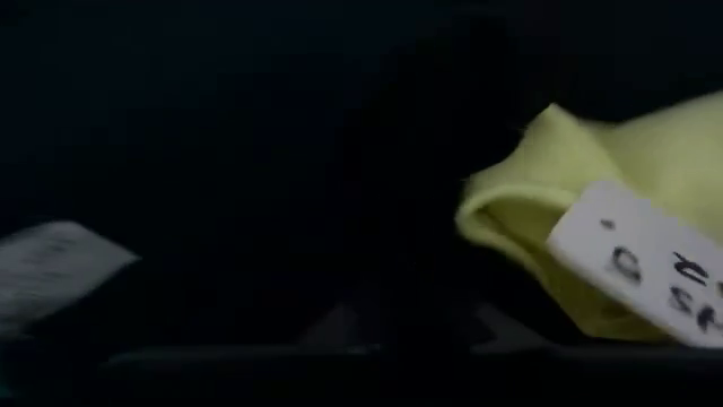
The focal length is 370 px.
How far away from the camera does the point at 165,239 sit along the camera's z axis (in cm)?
12.2

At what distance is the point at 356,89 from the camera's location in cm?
13.2

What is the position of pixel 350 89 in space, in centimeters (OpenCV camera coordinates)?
(-0.5, -4.1, 13.1)

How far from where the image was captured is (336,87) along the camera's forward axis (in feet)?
0.427

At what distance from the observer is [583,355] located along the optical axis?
3.5 centimetres

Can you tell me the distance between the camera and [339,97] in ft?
0.428

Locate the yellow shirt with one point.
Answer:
(531,181)

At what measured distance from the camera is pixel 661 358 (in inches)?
1.39

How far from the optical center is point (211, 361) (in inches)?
1.40

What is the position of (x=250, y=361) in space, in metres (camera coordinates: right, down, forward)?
(-0.011, 0.015, 0.035)

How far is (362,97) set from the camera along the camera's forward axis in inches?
5.19

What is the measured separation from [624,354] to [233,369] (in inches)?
1.51
